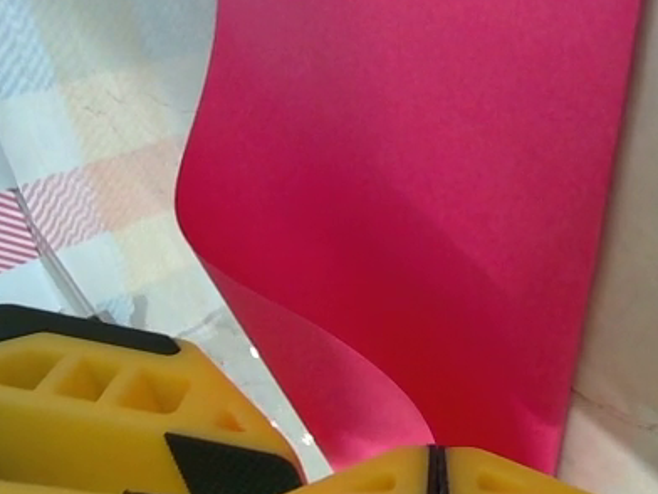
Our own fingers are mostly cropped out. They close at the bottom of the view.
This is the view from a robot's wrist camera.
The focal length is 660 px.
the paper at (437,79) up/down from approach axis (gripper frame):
up: 5.1 cm
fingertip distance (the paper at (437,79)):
5.6 cm
